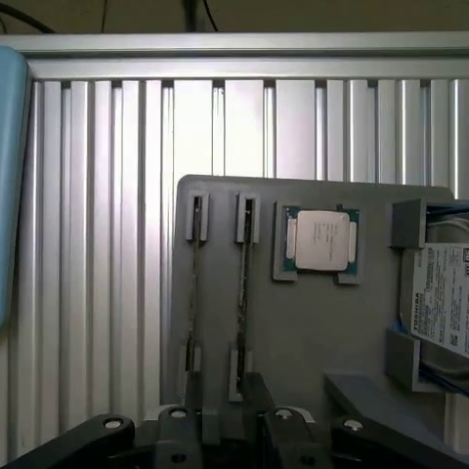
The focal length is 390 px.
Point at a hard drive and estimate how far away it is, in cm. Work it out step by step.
Location: (452, 285)
Endpoints: (452, 208), (452, 389)
Size in the image = 389 - 208 = 181 px
Real size ~ 10.8 cm
Distance from the camera = focal length * real size / size in the image = 390 * 10.8 / 181 = 23.3 cm
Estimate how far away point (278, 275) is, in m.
0.278
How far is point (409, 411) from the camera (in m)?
0.285
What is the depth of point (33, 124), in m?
0.298
